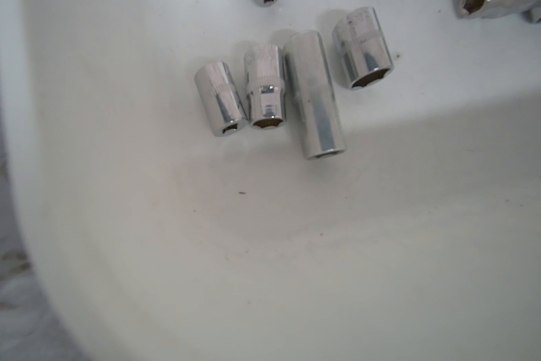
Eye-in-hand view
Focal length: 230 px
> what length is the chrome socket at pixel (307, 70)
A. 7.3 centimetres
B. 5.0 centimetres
B. 5.0 centimetres
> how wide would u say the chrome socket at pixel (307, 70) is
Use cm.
1.6 centimetres.
